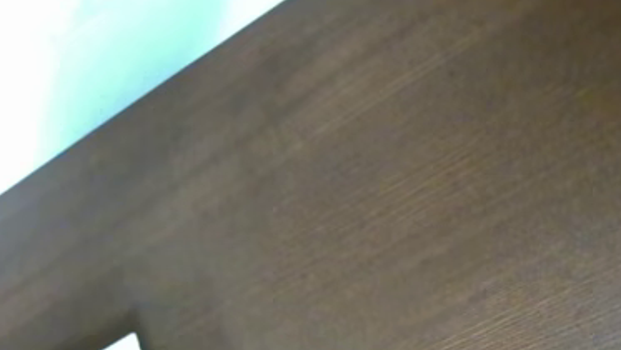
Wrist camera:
I need to know which of point x=348, y=10 and point x=485, y=265 is farther from the camera. Answer in a sentence. In terms of distance to the camera, between point x=348, y=10 and point x=485, y=265 the larger belongs to point x=348, y=10.
How far back from the lens is point x=149, y=262? Tell me briefly. The z-distance from the camera to point x=149, y=262 is 20.9 inches.
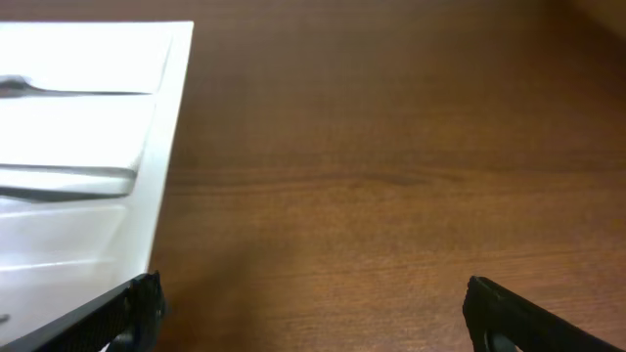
I need to know which of point x=30, y=263 and point x=89, y=320 is farther from the camera. Answer in a sentence. In terms of distance to the camera, between point x=30, y=263 and point x=89, y=320 the larger belongs to point x=30, y=263.
How far back from the lens is point x=169, y=235? Tell me briefly. The z-distance from the camera to point x=169, y=235 is 9.1 inches.
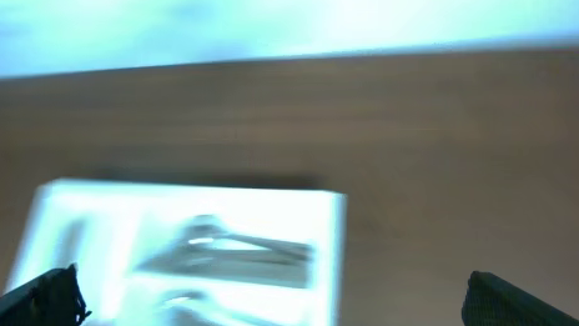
I need to know which of point x=0, y=179 and point x=256, y=214 is farther from the camera. Answer in a sentence. In terms of distance to the camera, between point x=0, y=179 and point x=256, y=214 the larger belongs to point x=0, y=179.
How far back from the lens is point x=413, y=189? Tell me briefly. The z-distance from the camera to point x=413, y=189 is 20.6 inches.
